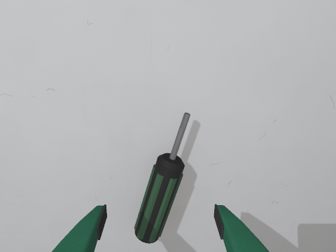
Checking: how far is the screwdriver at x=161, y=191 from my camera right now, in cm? 16.8 centimetres.
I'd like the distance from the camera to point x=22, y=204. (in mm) 191 millimetres.
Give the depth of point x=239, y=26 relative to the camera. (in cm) 15.1 centimetres.
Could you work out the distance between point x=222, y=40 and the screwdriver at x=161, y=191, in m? 0.107 metres.
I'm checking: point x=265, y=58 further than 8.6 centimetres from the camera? Yes.
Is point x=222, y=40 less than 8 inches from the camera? Yes.
